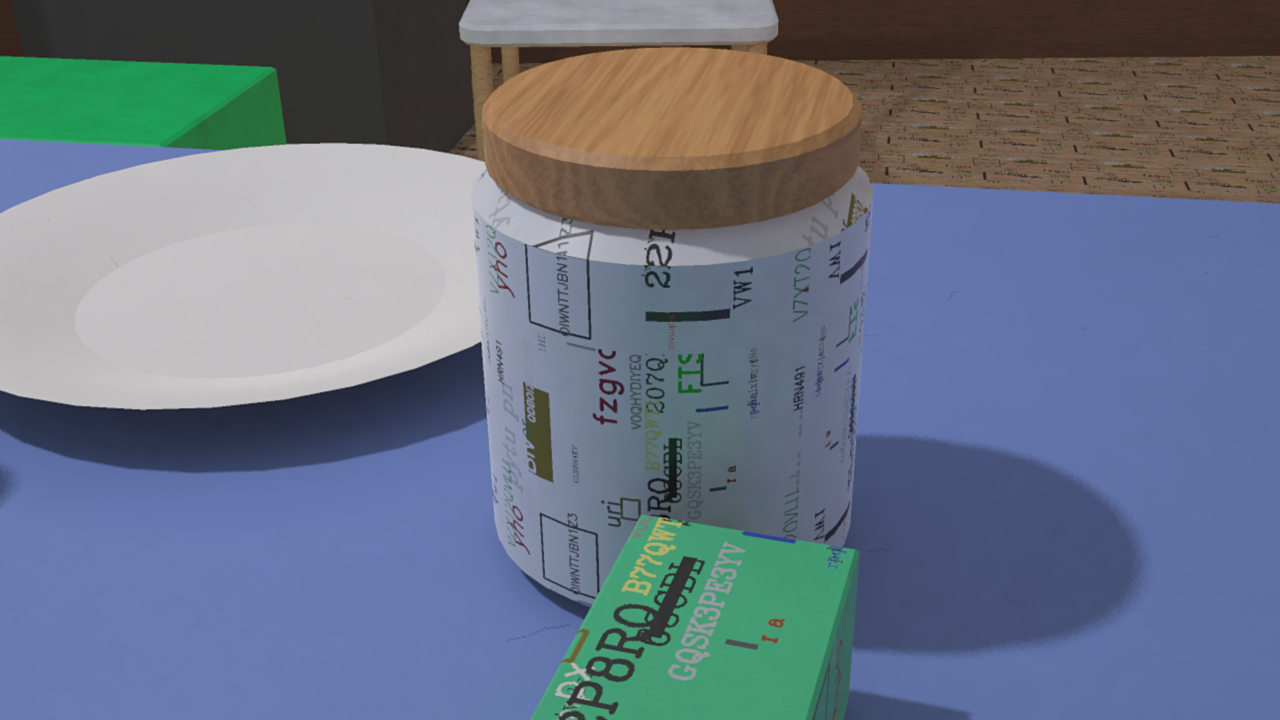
The segment joining the jar located at [669, 302] and the plate located at [239, 276] has a length of 25.0 centimetres.
From the camera's viewpoint, the farther of the jar located at [669, 302] and the plate located at [239, 276] is the plate.
Seen from the camera, the spot at pixel [1210, 54] lies further off than the spot at pixel [1138, 701] by about 305.6 centimetres.
From the spot at pixel [560, 573] to the spot at pixel [497, 513] it is 2.7 centimetres.
Measured from the camera, the spot at pixel [985, 377] is 41.4 centimetres away.
From the lens, the spot at pixel [560, 573] is about 31.1 centimetres away.
The camera sees the spot at pixel [497, 513] at a depth of 33.0 centimetres.
